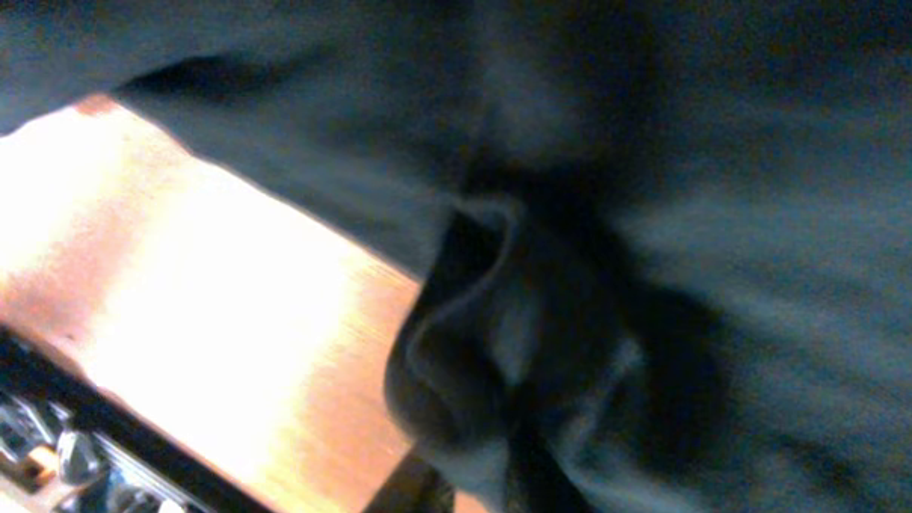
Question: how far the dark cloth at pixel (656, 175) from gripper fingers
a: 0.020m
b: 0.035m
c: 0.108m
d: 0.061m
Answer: d: 0.061m

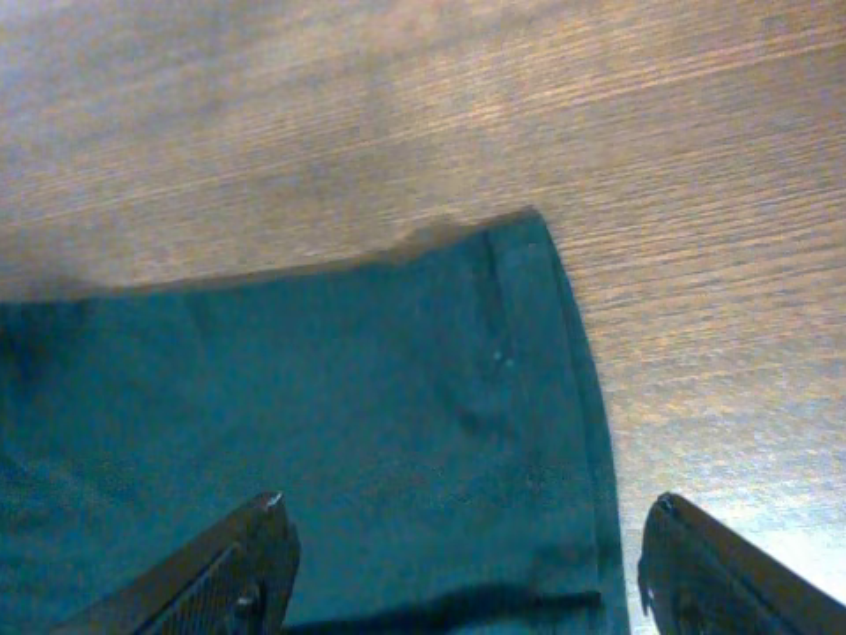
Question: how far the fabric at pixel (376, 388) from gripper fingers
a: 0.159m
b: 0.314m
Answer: a: 0.159m

